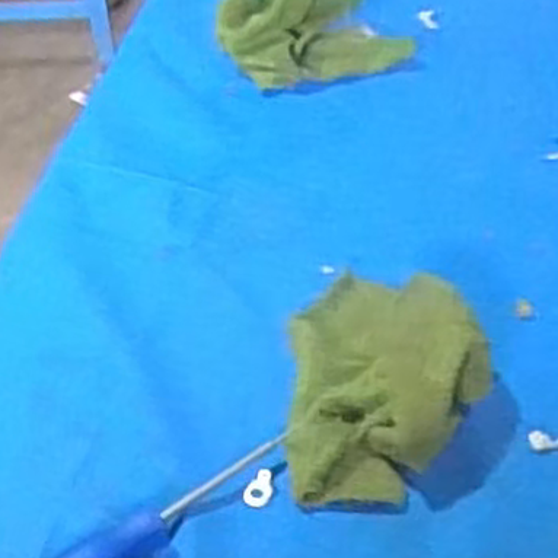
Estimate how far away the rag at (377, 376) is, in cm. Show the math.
Endpoints: (386, 284), (386, 510)
Real span ≈ 10.1 cm
Span in pixels = 510 − 284 = 226 px
Focal length ≈ 1040 px
Depth = focal length × real span / span in pixels = 1040 × 10.1 / 226 = 46.5 cm
